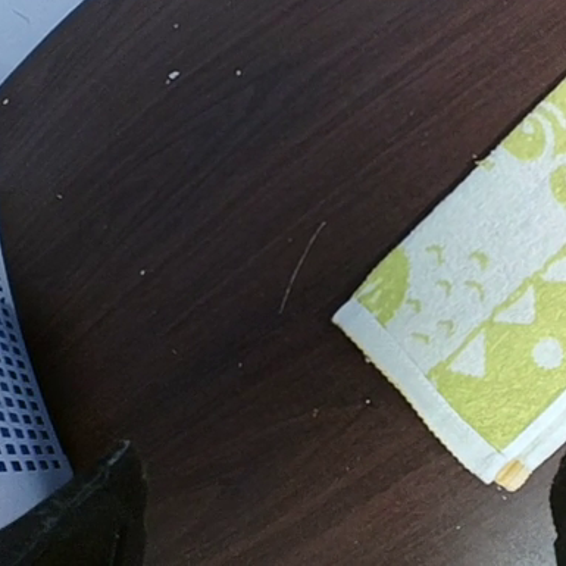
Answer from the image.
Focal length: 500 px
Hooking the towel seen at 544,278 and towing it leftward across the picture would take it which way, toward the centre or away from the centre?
toward the centre
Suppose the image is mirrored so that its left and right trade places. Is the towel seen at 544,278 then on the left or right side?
left
